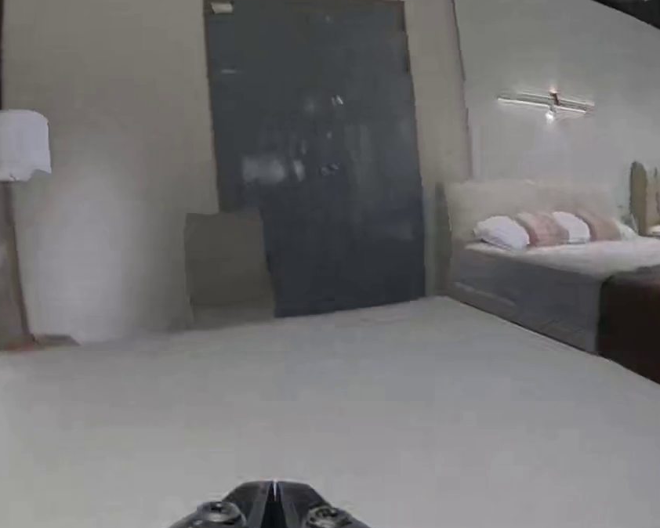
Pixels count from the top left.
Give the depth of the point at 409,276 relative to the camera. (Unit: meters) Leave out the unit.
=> 3.26
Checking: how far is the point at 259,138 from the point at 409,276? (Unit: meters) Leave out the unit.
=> 1.45
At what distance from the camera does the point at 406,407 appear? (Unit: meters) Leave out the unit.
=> 0.74
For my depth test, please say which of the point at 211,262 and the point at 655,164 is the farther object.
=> point at 655,164
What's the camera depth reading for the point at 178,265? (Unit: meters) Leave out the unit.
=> 2.71
